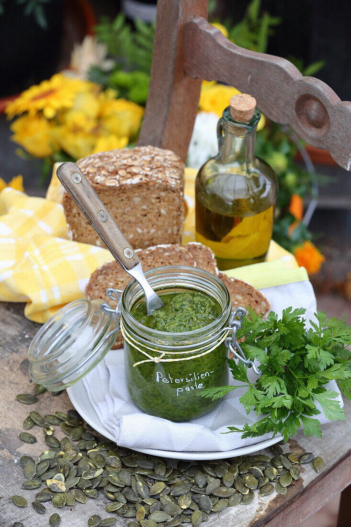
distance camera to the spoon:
750 millimetres.
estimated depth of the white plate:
760 millimetres.
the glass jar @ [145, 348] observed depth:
726 millimetres.
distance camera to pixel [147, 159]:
938 millimetres.
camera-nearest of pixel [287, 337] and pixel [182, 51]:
Pixel [287, 337].
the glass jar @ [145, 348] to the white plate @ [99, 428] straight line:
94 millimetres.
